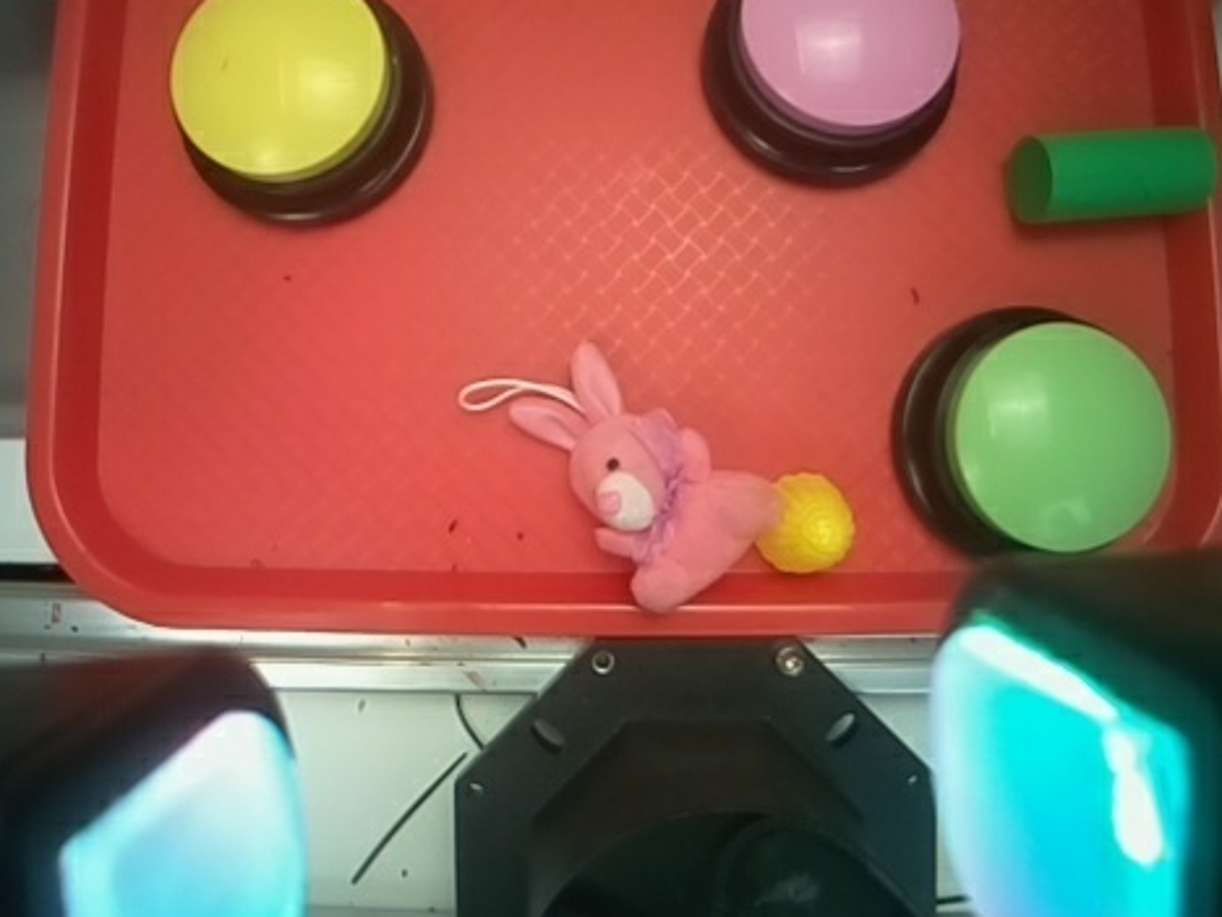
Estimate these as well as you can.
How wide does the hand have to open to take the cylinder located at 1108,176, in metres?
0.029 metres.
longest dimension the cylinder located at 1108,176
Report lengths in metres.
0.070 metres.
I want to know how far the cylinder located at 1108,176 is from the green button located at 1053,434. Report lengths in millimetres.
90 millimetres.
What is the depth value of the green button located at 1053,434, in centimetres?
26.1 centimetres.
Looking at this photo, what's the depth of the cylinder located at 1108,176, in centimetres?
27.6 centimetres.
